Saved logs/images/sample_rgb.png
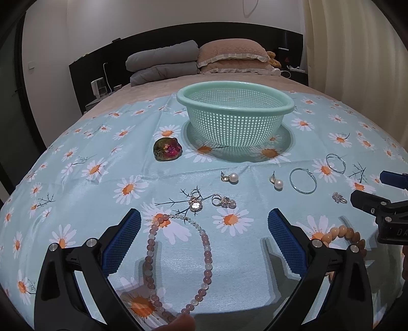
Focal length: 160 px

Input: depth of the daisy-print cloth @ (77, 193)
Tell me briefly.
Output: Roughly 7 inches from the viewpoint.
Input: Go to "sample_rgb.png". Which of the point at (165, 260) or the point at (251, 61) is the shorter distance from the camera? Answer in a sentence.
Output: The point at (165, 260) is closer.
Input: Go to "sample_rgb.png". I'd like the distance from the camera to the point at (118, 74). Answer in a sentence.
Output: The depth is 54 inches.
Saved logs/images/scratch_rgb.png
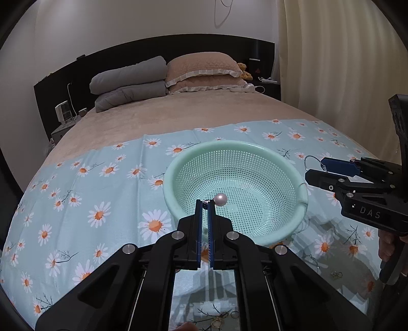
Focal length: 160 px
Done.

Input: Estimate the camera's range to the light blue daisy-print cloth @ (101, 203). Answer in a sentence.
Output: The camera is 11 inches from the light blue daisy-print cloth @ (101, 203).
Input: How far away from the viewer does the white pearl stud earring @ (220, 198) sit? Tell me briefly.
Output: Somewhere near 5 inches.
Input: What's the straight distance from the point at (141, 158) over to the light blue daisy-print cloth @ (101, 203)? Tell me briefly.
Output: Roughly 6 inches.
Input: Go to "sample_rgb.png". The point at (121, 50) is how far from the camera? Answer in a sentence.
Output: The depth is 48 inches.
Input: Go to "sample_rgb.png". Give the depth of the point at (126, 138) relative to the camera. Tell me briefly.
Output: Close to 12 inches.
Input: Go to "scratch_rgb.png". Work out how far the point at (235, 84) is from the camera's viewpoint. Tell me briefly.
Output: 47 inches, roughly.
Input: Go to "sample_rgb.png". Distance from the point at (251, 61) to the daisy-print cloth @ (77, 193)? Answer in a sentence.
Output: They're about 58 inches apart.
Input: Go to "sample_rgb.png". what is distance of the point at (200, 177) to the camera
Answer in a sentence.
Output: The point at (200, 177) sits about 8 inches away.
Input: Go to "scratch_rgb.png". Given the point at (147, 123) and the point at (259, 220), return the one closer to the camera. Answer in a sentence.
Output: The point at (259, 220) is the nearer one.
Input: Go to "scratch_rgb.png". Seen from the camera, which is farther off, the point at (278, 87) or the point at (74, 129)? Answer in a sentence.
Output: The point at (278, 87), it's more distant.
